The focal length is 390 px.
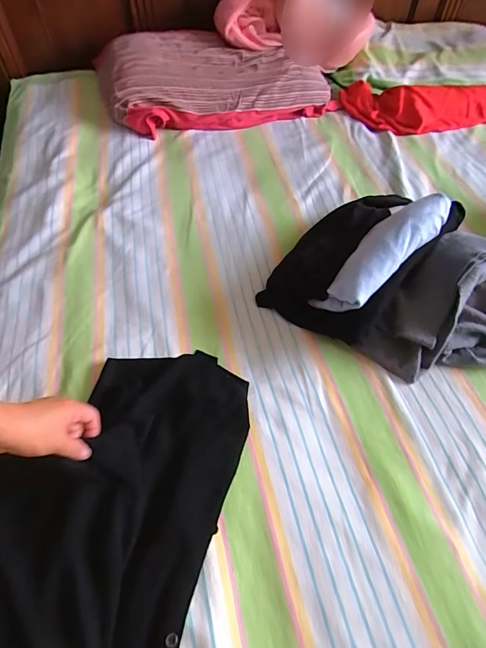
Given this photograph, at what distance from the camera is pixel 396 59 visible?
112.8 cm

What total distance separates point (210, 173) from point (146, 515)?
0.736 metres

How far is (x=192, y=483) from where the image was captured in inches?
19.38

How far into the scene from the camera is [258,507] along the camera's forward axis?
0.491m

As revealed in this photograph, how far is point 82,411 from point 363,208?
1.833 ft

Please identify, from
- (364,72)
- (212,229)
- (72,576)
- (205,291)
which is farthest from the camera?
(364,72)

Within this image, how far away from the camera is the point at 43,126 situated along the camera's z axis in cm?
96.4

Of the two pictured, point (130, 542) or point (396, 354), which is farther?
point (396, 354)

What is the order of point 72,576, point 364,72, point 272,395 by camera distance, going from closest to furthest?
point 72,576 < point 272,395 < point 364,72

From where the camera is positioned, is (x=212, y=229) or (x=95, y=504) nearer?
(x=95, y=504)

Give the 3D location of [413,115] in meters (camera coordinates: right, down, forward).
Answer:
(0.437, -0.535, 1.009)

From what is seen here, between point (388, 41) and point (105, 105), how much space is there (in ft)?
2.840

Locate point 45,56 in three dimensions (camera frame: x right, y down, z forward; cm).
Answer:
(-55.3, -74.8, 109.7)

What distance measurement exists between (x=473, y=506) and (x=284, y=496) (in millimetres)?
237

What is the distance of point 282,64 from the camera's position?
105.6 cm

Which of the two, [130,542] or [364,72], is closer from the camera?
[130,542]

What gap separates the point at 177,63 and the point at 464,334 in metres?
0.982

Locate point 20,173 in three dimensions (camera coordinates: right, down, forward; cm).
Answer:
(-51.2, -34.7, 90.4)

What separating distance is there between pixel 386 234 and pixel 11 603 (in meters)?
0.648

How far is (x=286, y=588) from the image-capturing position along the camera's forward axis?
0.439 metres

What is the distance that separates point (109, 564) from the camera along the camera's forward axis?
43.9 centimetres

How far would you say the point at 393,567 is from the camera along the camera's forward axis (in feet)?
1.468

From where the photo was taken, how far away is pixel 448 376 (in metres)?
0.602
